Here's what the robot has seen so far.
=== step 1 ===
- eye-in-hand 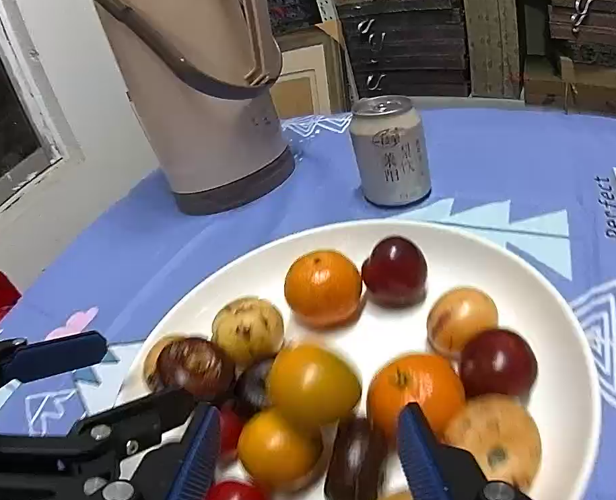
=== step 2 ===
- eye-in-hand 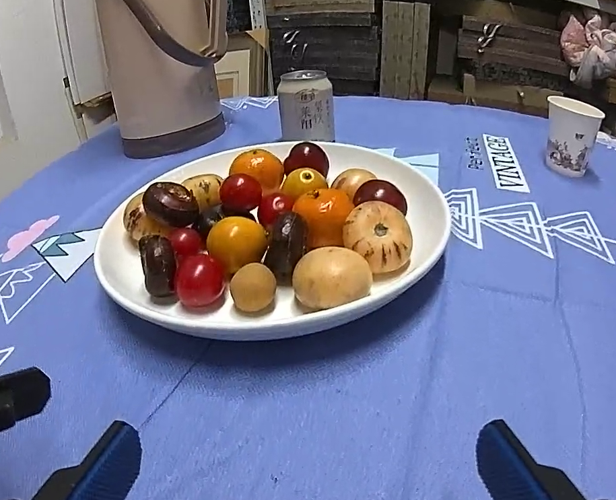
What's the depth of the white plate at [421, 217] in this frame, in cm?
about 29.9 centimetres
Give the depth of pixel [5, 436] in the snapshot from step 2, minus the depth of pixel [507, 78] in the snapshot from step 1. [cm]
-92.7 centimetres
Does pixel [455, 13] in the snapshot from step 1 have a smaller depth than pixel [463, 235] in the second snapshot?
no
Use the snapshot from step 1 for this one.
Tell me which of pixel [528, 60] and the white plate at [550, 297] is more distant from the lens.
pixel [528, 60]
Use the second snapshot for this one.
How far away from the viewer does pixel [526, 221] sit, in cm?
about 33.2 centimetres
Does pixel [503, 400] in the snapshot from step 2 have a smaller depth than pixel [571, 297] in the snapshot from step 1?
yes
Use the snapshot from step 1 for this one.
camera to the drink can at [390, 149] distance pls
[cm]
about 33.7 centimetres
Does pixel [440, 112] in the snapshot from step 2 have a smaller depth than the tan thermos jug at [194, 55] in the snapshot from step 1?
no
